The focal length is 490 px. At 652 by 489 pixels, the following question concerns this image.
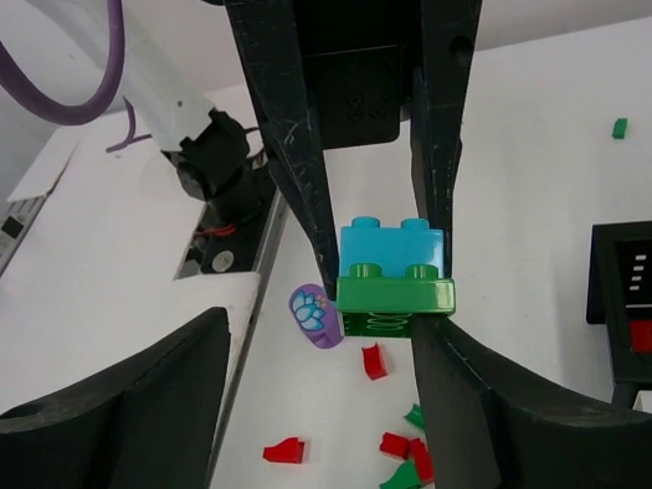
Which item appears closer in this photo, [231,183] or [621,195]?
[621,195]

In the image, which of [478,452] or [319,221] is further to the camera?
[319,221]

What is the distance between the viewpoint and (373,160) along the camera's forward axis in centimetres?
62.8

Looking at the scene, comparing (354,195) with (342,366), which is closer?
(342,366)

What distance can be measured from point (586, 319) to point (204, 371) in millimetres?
381

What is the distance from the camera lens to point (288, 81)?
0.161 meters

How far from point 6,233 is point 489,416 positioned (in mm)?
952

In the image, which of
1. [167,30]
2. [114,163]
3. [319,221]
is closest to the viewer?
[319,221]

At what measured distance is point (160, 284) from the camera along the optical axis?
0.637 meters

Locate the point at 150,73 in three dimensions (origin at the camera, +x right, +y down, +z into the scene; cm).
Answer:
(-17.0, -16.6, 48.1)

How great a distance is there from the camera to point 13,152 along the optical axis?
1205 mm

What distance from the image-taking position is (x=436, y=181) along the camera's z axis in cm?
16.7

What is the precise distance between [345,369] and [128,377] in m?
0.391

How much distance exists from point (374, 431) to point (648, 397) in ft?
0.756

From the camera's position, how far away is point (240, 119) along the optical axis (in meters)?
0.802

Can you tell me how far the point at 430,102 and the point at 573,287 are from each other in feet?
1.114

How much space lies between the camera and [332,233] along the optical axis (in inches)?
6.78

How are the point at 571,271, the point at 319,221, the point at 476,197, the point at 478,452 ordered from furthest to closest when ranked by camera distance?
the point at 476,197
the point at 571,271
the point at 319,221
the point at 478,452

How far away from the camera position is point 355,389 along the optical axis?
450mm

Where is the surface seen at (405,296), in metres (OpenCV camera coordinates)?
(0.022, 0.014, 0.136)

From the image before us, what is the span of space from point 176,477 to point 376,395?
0.358 m

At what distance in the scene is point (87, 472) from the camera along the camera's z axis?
2.57 inches

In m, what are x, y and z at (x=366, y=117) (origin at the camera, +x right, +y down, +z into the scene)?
(0.018, -0.055, 0.211)
